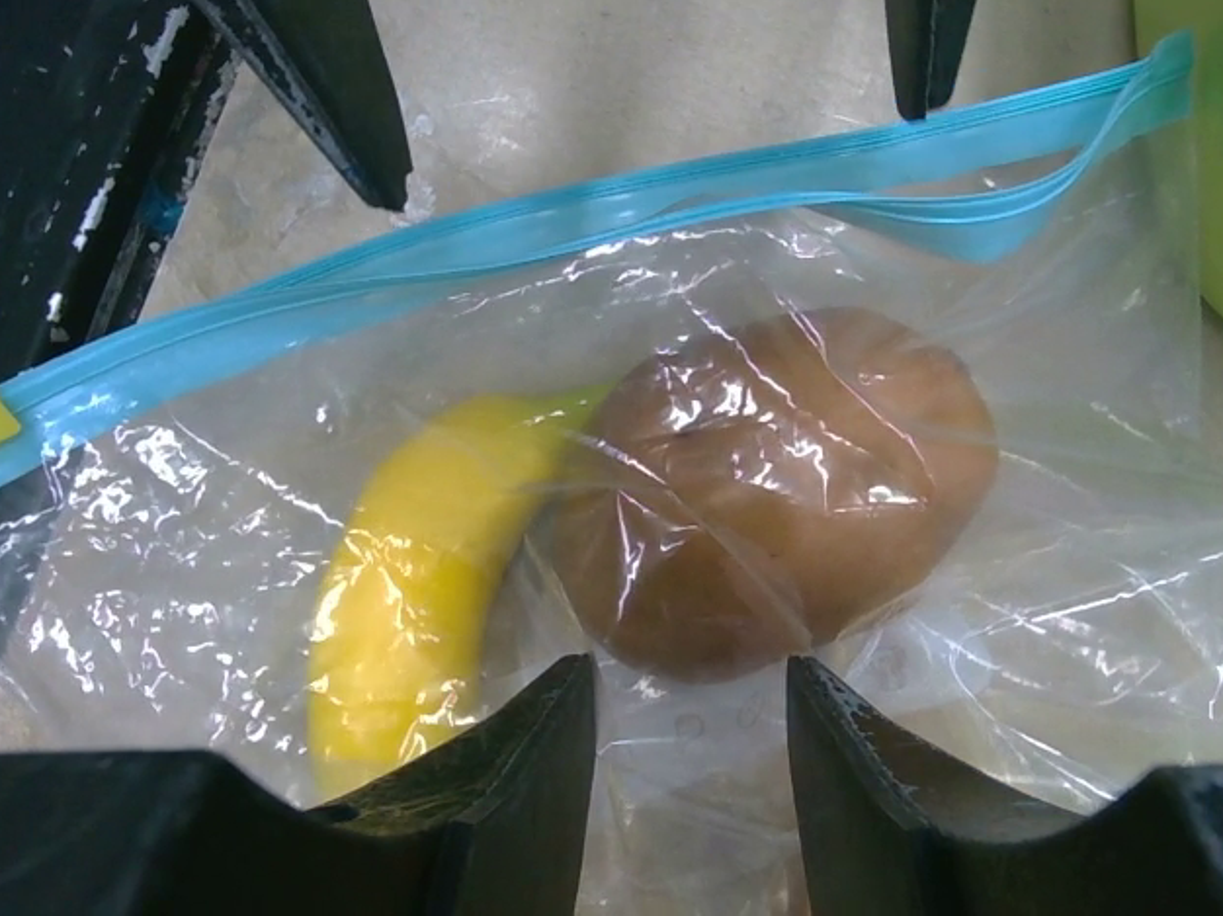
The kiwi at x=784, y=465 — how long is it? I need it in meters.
Roughly 0.091 meters.
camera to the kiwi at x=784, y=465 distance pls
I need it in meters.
The kiwi at x=784, y=465 sits about 0.159 meters away.
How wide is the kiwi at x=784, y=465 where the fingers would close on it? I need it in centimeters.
My estimate is 6.5 centimeters.
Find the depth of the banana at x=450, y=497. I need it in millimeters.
Its depth is about 174 millimeters.
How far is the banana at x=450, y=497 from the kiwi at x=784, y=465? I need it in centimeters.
My estimate is 6.9 centimeters.
